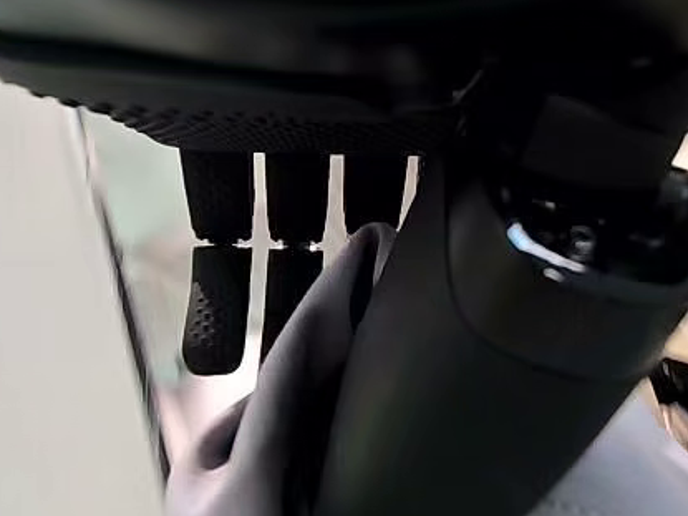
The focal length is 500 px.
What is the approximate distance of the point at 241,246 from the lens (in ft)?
0.475

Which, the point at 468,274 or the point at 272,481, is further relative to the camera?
the point at 272,481

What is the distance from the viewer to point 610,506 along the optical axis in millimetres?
87

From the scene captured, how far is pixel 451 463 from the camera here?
0.071 m

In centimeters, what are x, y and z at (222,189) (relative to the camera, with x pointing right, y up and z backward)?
(-3.2, 1.8, -13.3)

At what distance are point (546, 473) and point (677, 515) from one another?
0.038 m

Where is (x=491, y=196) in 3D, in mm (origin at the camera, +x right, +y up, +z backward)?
(17, 7, -58)

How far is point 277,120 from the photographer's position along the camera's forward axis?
3.04 inches

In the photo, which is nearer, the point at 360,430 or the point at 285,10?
the point at 285,10

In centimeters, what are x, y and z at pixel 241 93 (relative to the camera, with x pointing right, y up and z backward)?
(-1.4, 2.2, -6.6)

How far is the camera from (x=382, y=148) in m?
0.087

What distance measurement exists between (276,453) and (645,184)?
7.0cm

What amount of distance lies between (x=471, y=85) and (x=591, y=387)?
4.0cm

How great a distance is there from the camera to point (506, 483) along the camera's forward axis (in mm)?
72

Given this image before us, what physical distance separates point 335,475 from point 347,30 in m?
0.065

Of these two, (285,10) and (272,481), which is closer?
(285,10)

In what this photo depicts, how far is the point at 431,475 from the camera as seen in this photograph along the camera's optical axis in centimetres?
7.3

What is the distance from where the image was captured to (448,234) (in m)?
0.062

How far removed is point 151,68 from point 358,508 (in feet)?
0.227

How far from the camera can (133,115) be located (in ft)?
0.243

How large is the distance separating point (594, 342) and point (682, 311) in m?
0.011
